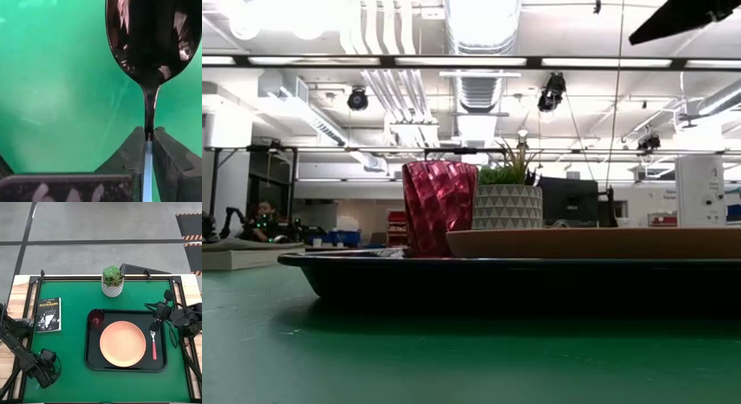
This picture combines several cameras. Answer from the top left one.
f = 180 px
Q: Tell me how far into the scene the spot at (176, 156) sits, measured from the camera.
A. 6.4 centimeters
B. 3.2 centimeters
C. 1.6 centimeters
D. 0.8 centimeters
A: A
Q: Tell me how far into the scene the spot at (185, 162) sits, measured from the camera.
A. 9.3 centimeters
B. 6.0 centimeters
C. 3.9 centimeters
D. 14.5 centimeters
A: B
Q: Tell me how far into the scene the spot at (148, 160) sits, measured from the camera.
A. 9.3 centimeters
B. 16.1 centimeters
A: A
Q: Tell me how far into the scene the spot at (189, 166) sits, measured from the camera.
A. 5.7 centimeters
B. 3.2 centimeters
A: A
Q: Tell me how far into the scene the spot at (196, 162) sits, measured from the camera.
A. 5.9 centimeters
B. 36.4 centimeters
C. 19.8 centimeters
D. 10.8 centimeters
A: A
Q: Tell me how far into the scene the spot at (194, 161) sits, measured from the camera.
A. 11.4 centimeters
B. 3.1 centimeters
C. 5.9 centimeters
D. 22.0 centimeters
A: C
